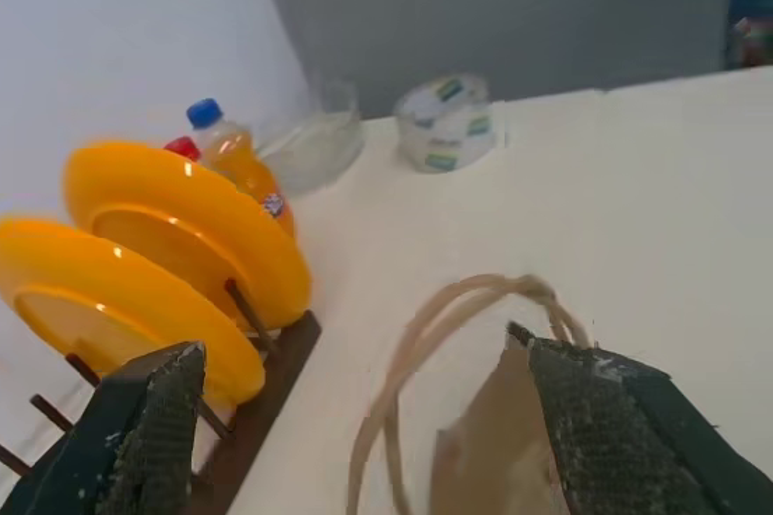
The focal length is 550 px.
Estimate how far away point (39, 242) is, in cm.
27.5
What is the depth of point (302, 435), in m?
0.376
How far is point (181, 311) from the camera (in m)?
0.281
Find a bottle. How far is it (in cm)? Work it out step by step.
Location: (224, 143)
Endpoints: (187, 112), (286, 201)
Size in pixels = √((286 − 187)² + (201 − 112)²) = 133 px
True size ≈ 12.2 cm
Depth = focal length × true size ÷ size in pixels = 550 × 12.2 ÷ 133 = 50.5 cm
